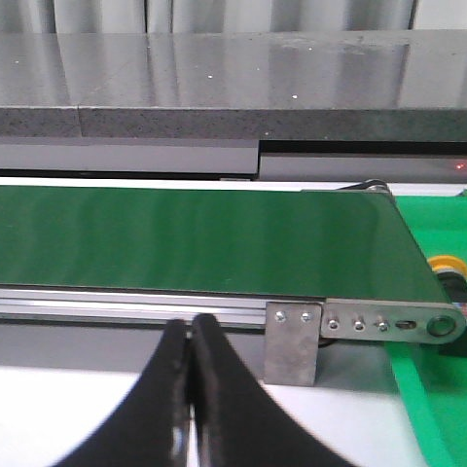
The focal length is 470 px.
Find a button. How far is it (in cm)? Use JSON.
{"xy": [454, 275], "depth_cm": 36.4}
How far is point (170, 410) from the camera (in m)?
0.08
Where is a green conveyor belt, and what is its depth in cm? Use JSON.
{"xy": [141, 239], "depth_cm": 35.6}
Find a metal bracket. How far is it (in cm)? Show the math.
Location: (293, 341)
Opposite edges: (264, 342), (318, 345)
Apparent size = √((318 - 264)² + (345 - 342)²) = 54 px
Real size ≈ 3.3 cm
Distance from the camera = focal length × real size / apparent size = 470 × 3.3 / 54 = 28.7 cm
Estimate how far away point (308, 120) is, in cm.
54.1
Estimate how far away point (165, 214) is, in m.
0.39
